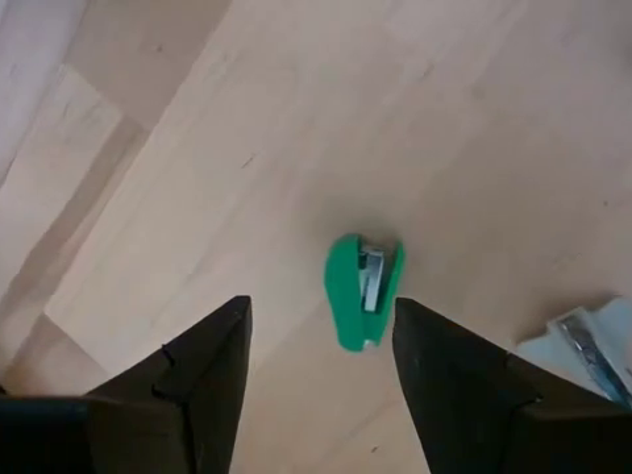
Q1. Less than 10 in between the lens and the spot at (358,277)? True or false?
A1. True.

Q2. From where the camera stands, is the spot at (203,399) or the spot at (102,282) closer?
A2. The spot at (203,399) is closest.

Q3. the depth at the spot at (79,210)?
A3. Maybe 6.9 in.

